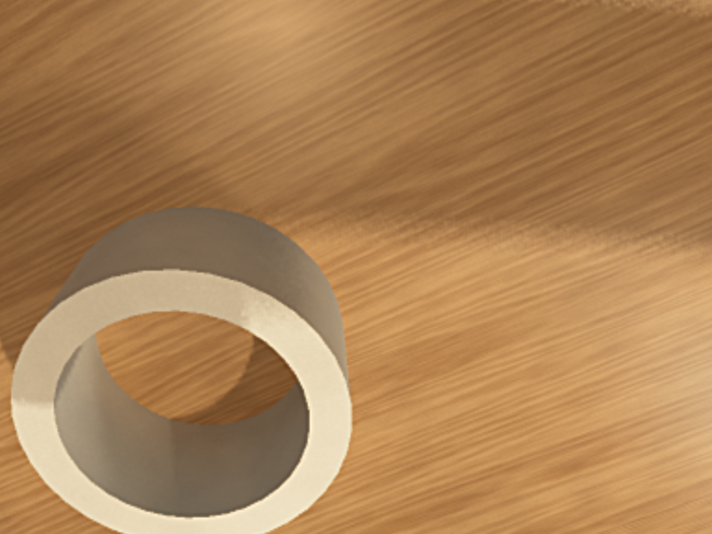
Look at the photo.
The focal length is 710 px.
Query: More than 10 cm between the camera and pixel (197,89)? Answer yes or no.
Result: Yes.
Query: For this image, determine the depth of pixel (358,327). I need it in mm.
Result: 252 mm.
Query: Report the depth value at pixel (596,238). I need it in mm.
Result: 244 mm.
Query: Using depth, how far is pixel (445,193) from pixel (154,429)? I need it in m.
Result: 0.134 m.
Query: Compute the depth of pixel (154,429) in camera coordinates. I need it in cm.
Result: 25.5 cm.
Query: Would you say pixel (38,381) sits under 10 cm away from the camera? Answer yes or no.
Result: No.
